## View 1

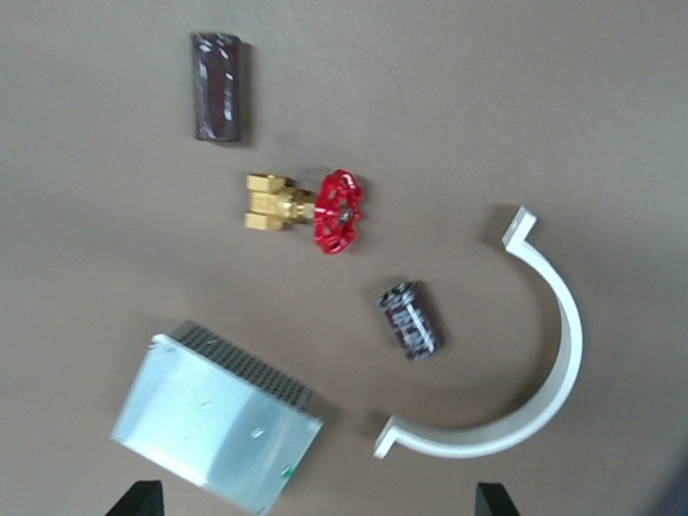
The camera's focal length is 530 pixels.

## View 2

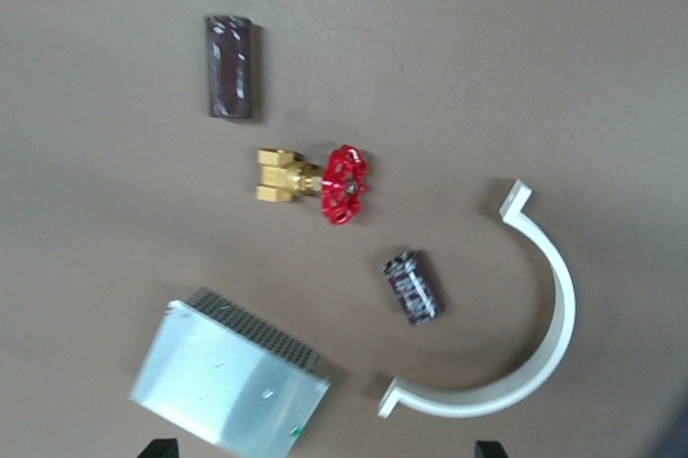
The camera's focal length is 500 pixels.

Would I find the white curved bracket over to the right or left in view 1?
right

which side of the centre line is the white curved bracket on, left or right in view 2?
right

